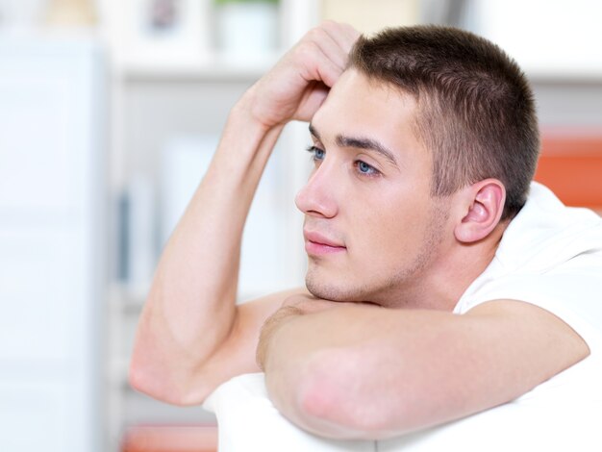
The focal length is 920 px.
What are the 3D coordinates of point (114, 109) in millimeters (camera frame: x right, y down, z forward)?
(-588, -369, 2920)

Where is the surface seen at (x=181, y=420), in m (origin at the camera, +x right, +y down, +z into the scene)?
(-0.40, 0.66, 3.12)

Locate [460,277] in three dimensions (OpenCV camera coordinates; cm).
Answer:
(22, 7, 126)

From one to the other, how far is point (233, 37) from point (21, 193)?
80 cm

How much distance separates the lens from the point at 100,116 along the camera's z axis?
2.66 m

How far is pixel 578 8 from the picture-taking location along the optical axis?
8.91 feet

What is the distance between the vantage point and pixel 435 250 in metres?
1.23

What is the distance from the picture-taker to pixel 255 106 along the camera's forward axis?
1492 millimetres

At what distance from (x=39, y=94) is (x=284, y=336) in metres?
1.88

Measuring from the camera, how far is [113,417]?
2846 mm

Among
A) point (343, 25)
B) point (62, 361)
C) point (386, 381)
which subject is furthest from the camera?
point (62, 361)

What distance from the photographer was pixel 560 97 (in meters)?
3.04

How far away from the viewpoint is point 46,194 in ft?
8.64

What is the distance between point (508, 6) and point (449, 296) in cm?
163

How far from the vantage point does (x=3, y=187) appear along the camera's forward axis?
264 centimetres

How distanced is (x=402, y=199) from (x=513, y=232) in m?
0.15

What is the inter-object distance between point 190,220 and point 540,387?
0.72 m

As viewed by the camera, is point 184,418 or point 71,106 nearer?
point 71,106

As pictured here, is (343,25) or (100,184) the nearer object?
(343,25)

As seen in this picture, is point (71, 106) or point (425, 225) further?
point (71, 106)

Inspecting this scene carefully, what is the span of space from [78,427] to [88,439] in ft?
0.15

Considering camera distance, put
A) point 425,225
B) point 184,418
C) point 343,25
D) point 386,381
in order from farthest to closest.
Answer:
point 184,418, point 343,25, point 425,225, point 386,381

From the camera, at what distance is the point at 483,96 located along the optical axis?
3.95 feet
